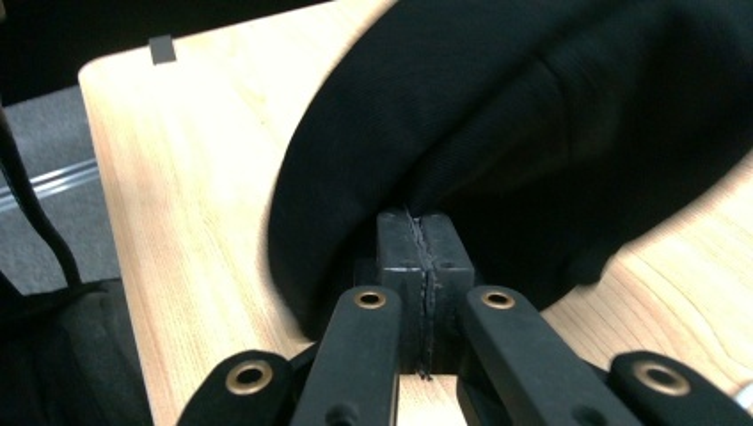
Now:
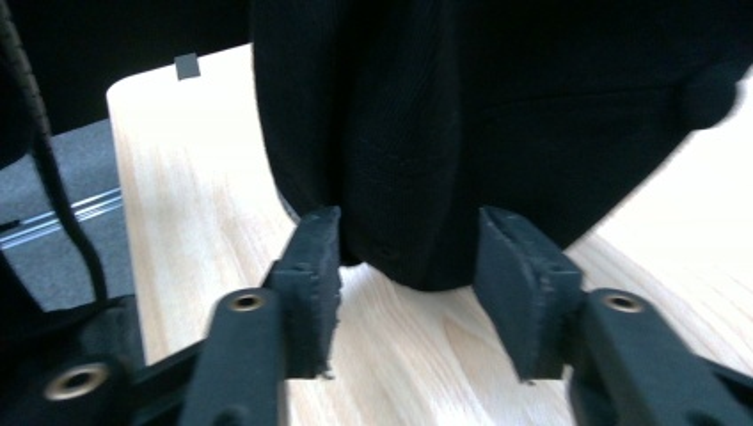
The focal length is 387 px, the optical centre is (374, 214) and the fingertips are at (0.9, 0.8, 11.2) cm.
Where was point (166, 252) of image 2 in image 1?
[149, 245]
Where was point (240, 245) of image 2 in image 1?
[223, 238]
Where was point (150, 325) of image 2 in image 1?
[138, 314]
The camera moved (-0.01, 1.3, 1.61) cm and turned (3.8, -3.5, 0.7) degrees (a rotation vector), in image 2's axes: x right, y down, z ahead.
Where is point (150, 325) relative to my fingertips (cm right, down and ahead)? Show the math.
Same point in image 1: (138, 314)
Lens distortion: small, but the parallax is too slight for a reliable depth
Depth by eye ≈ 19.1 cm
Right of the camera ≈ -11.2 cm
Down from the camera ≈ 5.6 cm
From the fingertips = (right, down, depth) − fingertips = (-11.2, 5.6, 19.1) − (0.9, 0.8, 11.2) = (-12.1, 4.8, 7.9) cm
Between the fingers? no
